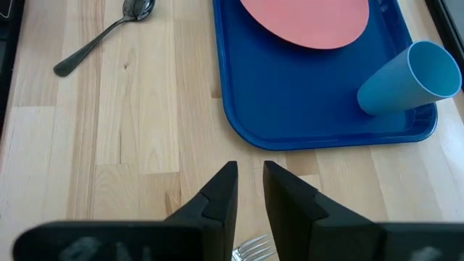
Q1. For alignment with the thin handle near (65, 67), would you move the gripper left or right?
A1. That's left.

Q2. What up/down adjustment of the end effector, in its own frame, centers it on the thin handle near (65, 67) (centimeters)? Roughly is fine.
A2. It's 3 cm up in the gripper's frame.

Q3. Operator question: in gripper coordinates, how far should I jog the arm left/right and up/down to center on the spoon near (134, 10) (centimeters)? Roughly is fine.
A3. The gripper should go 15 cm to the left and 10 cm up.

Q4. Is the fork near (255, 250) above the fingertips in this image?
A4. No.

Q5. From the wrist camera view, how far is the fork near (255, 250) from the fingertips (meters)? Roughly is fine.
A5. I estimate 0.22 m.

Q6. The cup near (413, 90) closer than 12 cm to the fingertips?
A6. No

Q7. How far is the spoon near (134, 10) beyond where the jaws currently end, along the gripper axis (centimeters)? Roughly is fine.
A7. 27 cm more.

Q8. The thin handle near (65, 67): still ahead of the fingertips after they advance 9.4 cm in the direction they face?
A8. Yes

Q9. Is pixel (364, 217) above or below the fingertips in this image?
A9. In the image, pixel (364, 217) is below the fingertips.

